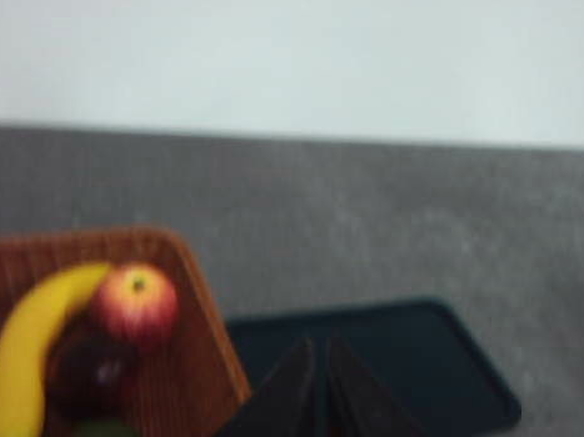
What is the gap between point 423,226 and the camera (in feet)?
2.51

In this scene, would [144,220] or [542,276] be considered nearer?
[144,220]

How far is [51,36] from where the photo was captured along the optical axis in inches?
26.57

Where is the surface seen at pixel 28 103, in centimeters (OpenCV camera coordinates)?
(-32.4, -14.3, 72.0)

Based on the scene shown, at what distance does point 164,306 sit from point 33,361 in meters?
0.10

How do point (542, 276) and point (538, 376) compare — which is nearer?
point (538, 376)

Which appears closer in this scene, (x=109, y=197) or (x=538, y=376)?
(x=538, y=376)

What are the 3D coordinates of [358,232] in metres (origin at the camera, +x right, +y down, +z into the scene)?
(0.084, 0.018, 0.717)

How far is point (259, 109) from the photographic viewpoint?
0.83 meters

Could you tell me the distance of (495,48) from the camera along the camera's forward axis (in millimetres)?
892

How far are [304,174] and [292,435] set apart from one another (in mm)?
722

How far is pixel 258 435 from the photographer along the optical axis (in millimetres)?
83

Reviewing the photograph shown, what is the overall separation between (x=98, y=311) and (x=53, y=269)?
8.7 cm

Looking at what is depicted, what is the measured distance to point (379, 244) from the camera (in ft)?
2.32

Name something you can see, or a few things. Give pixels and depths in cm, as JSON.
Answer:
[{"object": "basket", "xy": [199, 331], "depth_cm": 46.1}]

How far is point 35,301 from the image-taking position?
44.8 cm

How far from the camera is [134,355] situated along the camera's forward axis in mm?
416

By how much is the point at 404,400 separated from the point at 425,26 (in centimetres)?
55.2
